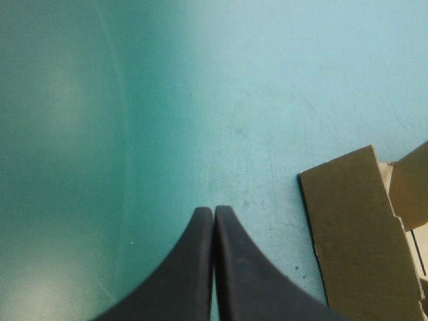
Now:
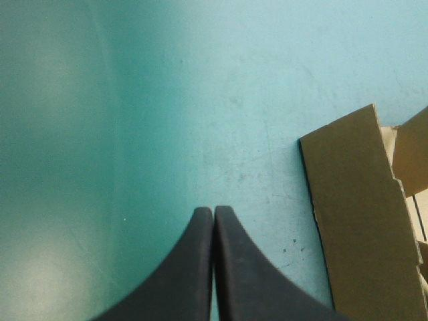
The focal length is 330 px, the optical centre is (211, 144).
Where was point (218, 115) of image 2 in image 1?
[224, 144]
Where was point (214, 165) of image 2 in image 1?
[219, 192]
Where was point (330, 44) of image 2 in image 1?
[330, 80]
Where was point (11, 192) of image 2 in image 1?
[25, 213]
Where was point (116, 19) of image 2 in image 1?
[132, 55]
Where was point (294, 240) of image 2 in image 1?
[296, 267]
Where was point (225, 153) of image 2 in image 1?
[230, 180]
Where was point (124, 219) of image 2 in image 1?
[131, 242]
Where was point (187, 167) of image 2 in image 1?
[193, 193]
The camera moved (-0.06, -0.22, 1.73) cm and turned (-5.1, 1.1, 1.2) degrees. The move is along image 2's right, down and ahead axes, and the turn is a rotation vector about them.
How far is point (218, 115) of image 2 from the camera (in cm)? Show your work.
Match in image 1: (224, 144)
Lens distortion: small
Without the rotation = (224, 144) rotated by (5.1, -1.1, -1.2) degrees = (217, 114)
Disparity in x = 217 - 218 = -1 px, too small to triangulate
Depth by eye ~ 33.8 cm
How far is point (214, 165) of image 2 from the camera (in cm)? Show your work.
Match in image 1: (219, 192)
Lens distortion: small
Without the rotation = (219, 192) rotated by (5.1, -1.1, -1.2) degrees = (213, 162)
Disparity in y = 162 - 165 = -3 px, too small to triangulate
Depth by eye ~ 32.5 cm
